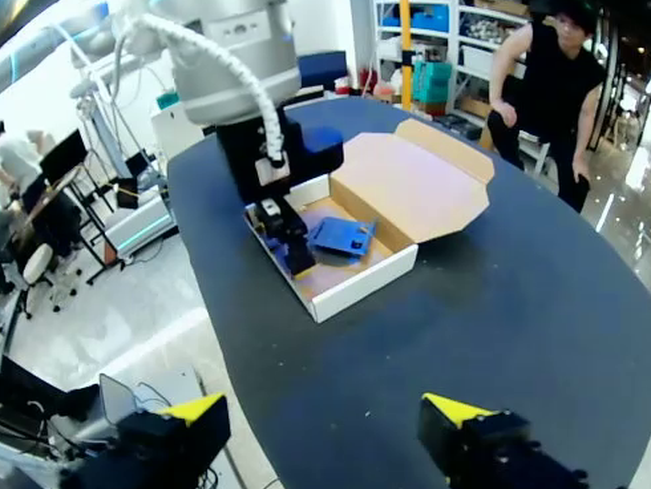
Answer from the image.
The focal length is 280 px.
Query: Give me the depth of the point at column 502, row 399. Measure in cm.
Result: Roughly 21.2 centimetres
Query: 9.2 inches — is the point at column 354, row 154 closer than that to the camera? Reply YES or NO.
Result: NO
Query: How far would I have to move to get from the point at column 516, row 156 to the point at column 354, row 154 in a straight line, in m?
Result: Roughly 1.245 metres
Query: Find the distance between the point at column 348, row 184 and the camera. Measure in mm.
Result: Roughly 404 millimetres
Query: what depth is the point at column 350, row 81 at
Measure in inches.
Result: Roughly 133.8 inches
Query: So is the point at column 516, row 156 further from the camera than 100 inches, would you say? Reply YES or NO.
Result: NO
